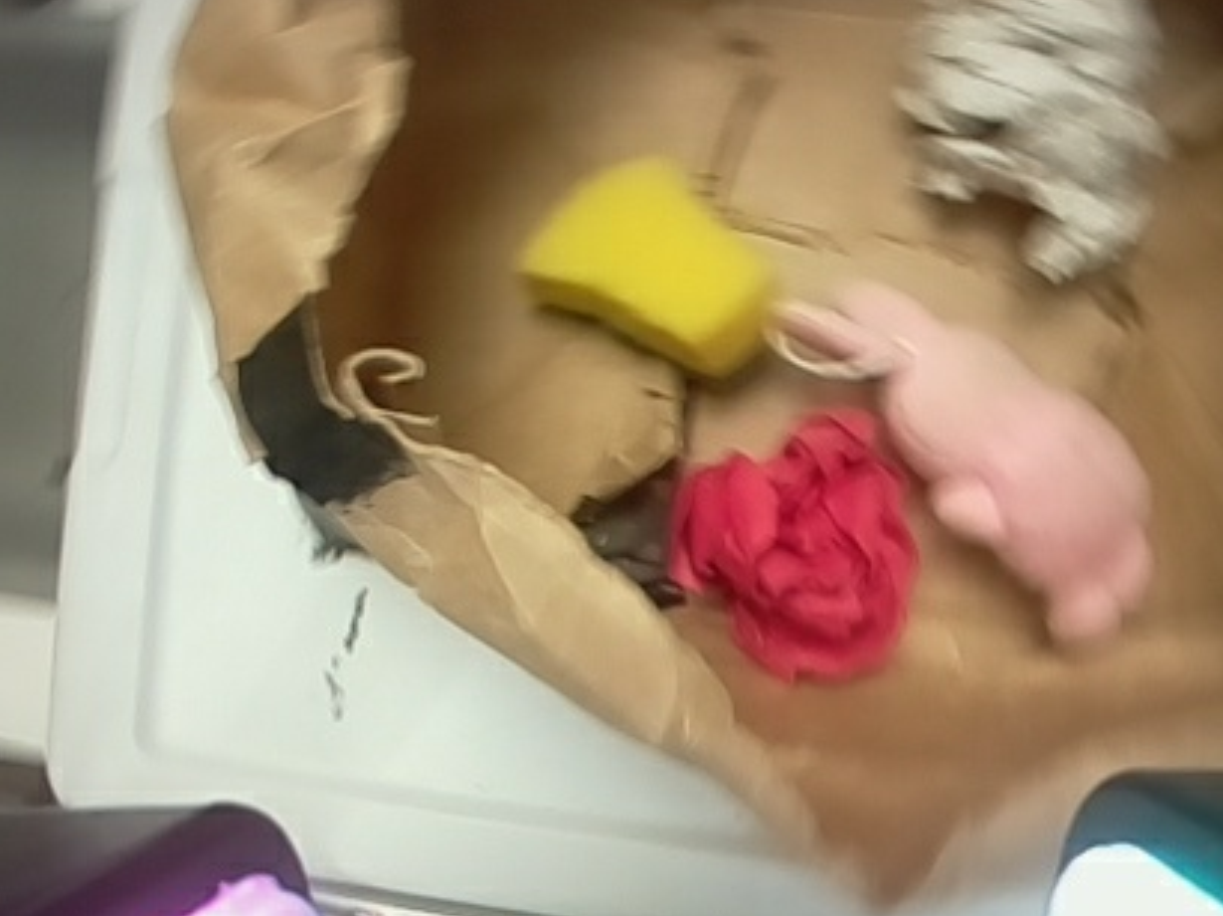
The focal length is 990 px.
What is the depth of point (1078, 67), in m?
0.217
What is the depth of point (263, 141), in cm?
15.8
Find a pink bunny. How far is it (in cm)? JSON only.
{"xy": [1036, 475], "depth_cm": 21.4}
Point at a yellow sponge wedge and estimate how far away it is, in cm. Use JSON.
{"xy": [630, 252], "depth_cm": 22.5}
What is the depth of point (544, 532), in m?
0.140
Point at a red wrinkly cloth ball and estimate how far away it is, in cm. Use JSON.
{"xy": [797, 535], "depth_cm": 22.1}
